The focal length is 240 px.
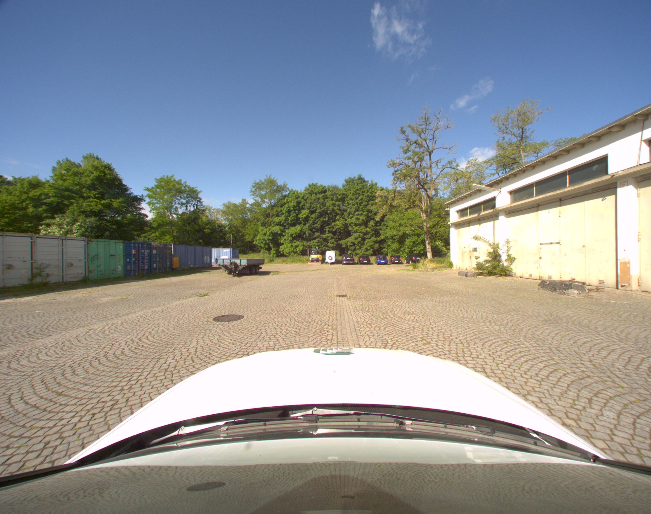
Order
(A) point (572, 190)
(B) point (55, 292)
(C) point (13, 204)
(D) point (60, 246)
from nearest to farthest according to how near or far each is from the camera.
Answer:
(A) point (572, 190) → (B) point (55, 292) → (D) point (60, 246) → (C) point (13, 204)

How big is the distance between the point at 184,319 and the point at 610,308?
34.8ft

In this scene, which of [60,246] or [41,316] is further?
[60,246]

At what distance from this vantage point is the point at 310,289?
11.4 m

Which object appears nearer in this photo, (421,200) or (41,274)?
(41,274)

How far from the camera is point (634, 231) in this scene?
8.01 m

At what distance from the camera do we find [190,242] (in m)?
49.0

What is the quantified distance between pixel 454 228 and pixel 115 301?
21.6 metres

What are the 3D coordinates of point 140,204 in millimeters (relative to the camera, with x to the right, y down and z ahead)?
(-28537, -7583, 36672)

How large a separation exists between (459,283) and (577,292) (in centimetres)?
429

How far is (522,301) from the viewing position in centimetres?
708

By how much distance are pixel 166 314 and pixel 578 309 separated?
10717 mm

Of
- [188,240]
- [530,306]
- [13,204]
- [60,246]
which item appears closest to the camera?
[530,306]

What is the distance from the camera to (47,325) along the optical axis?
19.2 ft

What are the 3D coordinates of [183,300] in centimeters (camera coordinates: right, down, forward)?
(-574, 172, 954)

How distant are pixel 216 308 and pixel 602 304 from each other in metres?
10.7

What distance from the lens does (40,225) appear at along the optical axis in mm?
31402

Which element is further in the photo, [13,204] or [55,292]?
[13,204]

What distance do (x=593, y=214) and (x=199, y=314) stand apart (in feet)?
46.6

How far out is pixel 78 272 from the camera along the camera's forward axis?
1369 centimetres

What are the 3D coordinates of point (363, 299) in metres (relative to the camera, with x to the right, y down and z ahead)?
(1.25, 1.58, 9.00)

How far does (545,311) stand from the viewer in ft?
19.3

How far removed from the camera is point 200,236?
156 feet
